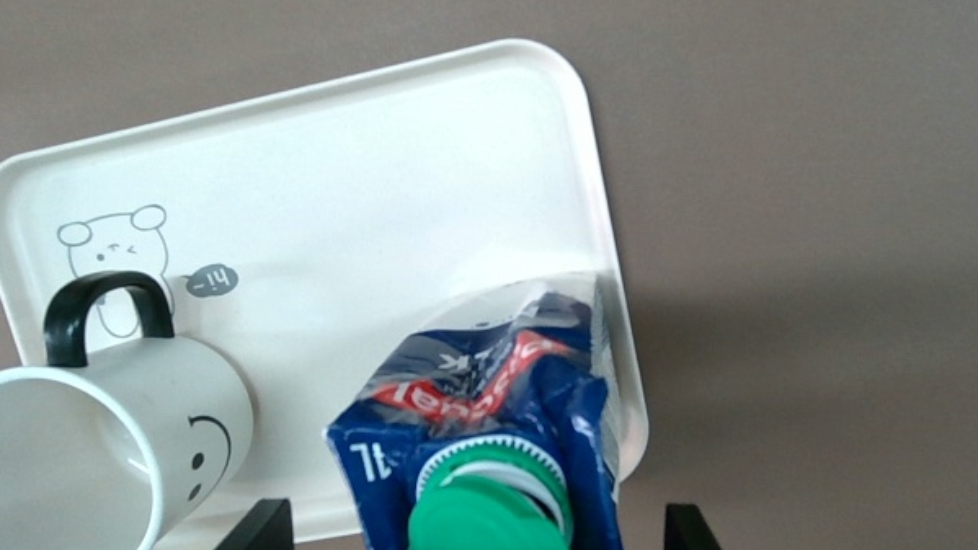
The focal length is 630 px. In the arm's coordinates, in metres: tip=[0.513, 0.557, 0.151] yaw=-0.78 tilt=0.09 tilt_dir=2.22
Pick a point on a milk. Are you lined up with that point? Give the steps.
Milk: at (492, 501)
Spot straight below the gripper: (485, 519)
Error right in the image ~ 0.009 m
Error up in the image ~ 0.026 m
Image right, in the arm's axes = (cos(yaw), sin(yaw)) = (cos(-0.78), sin(-0.78)) = (0.711, -0.703)
Image up, in the arm's axes = (-sin(yaw), cos(yaw)) = (0.703, 0.711)
Move = error right * image right + error up * image up = 0.009 * (0.711, -0.703) + 0.026 * (0.703, 0.711) = (0.025, 0.012) m
New position = tip + move = (0.513, 0.557) + (0.025, 0.012) = (0.538, 0.569) m
Distance to move = sqrt(0.025**2 + 0.012**2) = 0.028 m
Lined up (within 0.02 m)? 0.028 >= 0.02, so no
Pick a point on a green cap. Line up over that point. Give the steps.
Green cap: at (492, 541)
Spot straight below the gripper: (485, 519)
Error right in the image ~ 0.009 m
Error up in the image ~ 0.018 m (measured parallel to the ground, though from here the point appears below the landing spot)
Image right, in the arm's axes = (cos(yaw), sin(yaw)) = (cos(-0.78), sin(-0.78)) = (0.711, -0.703)
Image up, in the arm's axes = (-sin(yaw), cos(yaw)) = (0.703, 0.711)
Move = error right * image right + error up * image up = 0.009 * (0.711, -0.703) + 0.018 * (0.703, 0.711) = (0.019, 0.006) m
New position = tip + move = (0.513, 0.557) + (0.019, 0.006) = (0.532, 0.563) m
Distance to move = sqrt(0.019**2 + 0.006**2) = 0.01992 m
Already lined up (within 0.02 m)? 0.01992 < 0.02, so yes
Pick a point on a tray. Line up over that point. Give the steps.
Tray: at (361, 173)
Spot straight below the gripper: (485, 519)
Error right in the image ~ -0.081 m
Error up in the image ~ 0.102 m
Image right, in the arm's axes = (cos(yaw), sin(yaw)) = (cos(-0.78), sin(-0.78)) = (0.711, -0.703)
Image up, in the arm's axes = (-sin(yaw), cos(yaw)) = (0.703, 0.711)
Move = error right * image right + error up * image up = -0.081 * (0.711, -0.703) + 0.102 * (0.703, 0.711) = (0.014, 0.129) m
New position = tip + move = (0.513, 0.557) + (0.014, 0.129) = (0.527, 0.686) m
Distance to move = sqrt(0.014**2 + 0.129**2) = 0.130 m
Already lined up (within 0.02 m)? 0.130 >= 0.02, so no
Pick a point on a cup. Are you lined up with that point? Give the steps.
Cup: at (115, 452)
Spot straight below the gripper: (485, 519)
Error right in the image ~ -0.214 m
Error up in the image ~ -0.039 m (measured parallel to the ground, though from here the point appears above the landing spot)
Image right, in the arm's axes = (cos(yaw), sin(yaw)) = (cos(-0.78), sin(-0.78)) = (0.711, -0.703)
Image up, in the arm's axes = (-sin(yaw), cos(yaw)) = (0.703, 0.711)
Move = error right * image right + error up * image up = -0.214 * (0.711, -0.703) + (-0.039) * (0.703, 0.711) = (-0.180, 0.123) m
New position = tip + move = (0.513, 0.557) + (-0.180, 0.123) = (0.333, 0.680) m
Distance to move = sqrt((-0.180)**2 + 0.123**2) = 0.218 m
Lined up (within 0.02 m)? 0.218 >= 0.02, so no
